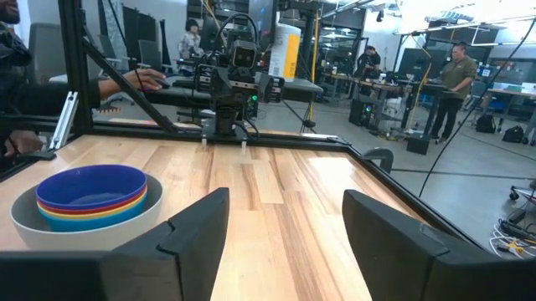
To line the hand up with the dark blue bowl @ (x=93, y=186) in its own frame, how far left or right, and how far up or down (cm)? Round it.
24 left, 11 down
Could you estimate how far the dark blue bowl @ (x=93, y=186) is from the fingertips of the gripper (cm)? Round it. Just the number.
35
